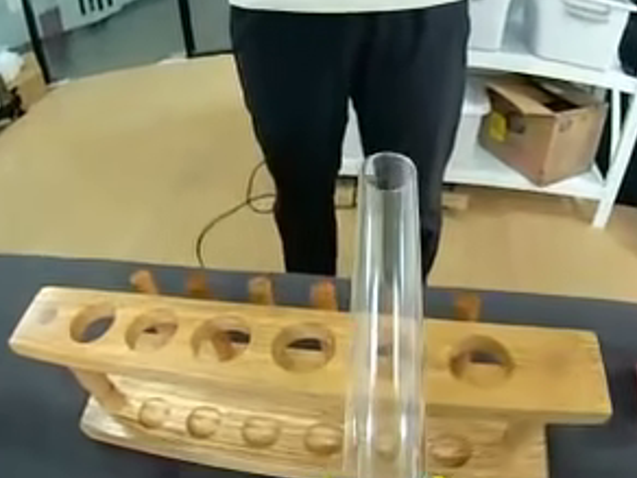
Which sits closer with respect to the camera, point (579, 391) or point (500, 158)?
point (579, 391)

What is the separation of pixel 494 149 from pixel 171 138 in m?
1.546

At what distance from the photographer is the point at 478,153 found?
4.900ft

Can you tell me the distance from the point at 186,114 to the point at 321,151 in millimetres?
1885

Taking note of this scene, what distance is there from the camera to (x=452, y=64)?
2.085ft

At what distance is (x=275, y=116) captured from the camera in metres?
0.707

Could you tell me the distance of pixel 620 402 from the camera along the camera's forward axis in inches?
7.95

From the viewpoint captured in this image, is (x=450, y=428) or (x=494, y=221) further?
(x=494, y=221)

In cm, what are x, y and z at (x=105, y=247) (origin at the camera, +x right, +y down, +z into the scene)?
(-81.6, 0.5, 163.6)

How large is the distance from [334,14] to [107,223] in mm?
1478

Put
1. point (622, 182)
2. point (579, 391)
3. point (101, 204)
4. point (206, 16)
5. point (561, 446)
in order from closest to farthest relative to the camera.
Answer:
point (579, 391)
point (561, 446)
point (622, 182)
point (101, 204)
point (206, 16)

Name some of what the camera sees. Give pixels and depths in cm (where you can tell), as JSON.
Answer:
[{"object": "clear glass test tube", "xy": [387, 461]}, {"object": "wooden rack", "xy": [232, 356], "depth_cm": 15.6}]

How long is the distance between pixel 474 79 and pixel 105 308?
4.880 ft

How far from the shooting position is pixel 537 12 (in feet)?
3.467

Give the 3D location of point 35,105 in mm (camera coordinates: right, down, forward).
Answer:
(-2315, -1159, 3134)

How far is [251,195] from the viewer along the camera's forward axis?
69.46 inches

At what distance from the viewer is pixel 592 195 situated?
138.3 cm

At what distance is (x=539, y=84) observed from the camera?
4.436 ft
